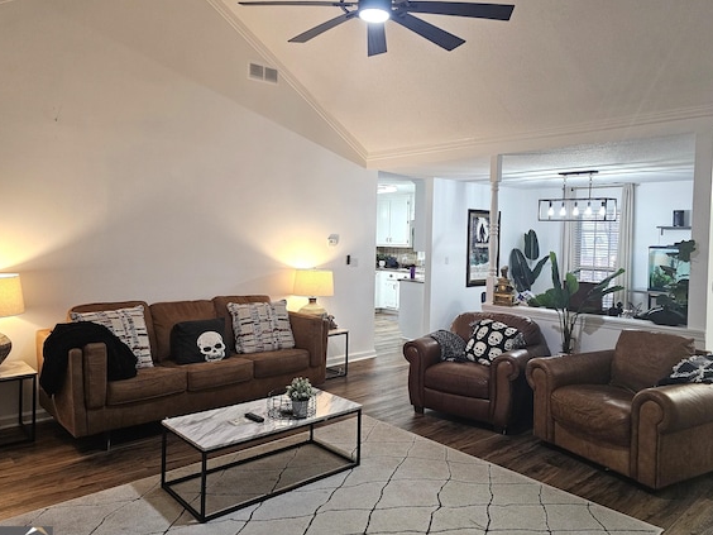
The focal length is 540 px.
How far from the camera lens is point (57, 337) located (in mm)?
3788

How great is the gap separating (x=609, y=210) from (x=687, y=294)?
9.74ft

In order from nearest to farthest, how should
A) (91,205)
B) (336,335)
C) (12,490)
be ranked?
(12,490), (91,205), (336,335)

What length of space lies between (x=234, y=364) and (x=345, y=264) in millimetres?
2308

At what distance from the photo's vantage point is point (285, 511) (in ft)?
9.95

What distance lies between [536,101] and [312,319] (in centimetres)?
283

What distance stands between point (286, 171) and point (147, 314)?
6.87 ft

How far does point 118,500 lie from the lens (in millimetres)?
3121

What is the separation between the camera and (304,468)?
3575 mm

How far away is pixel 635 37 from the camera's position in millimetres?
3698

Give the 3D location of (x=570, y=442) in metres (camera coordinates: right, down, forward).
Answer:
(1.50, 1.22, 3.80)

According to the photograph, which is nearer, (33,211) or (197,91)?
(33,211)

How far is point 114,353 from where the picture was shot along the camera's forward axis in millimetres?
3865

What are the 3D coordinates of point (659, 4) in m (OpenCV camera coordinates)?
(1.95, -1.70, 3.41)

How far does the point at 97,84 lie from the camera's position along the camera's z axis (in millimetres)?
4513

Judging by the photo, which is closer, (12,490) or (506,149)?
(12,490)

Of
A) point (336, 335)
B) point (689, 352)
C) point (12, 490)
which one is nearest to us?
point (12, 490)

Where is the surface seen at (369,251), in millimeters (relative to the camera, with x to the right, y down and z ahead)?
(165, -205, 6706)

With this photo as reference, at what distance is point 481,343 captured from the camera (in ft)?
15.4

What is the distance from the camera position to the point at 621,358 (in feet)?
13.7

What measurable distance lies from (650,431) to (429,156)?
12.1 ft

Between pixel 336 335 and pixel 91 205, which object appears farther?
pixel 336 335

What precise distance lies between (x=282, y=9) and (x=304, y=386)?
3291mm
